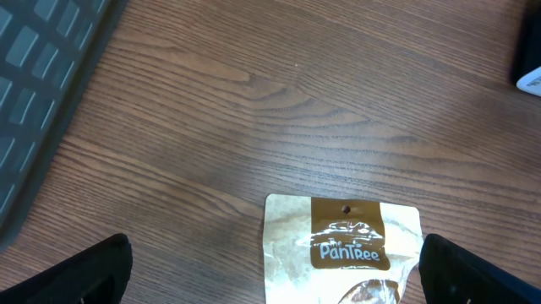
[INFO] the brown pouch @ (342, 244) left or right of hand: Right
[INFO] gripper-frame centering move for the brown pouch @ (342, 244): Right 2.6 inches, down 4.3 inches
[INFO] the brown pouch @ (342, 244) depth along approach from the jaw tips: 4.5 inches
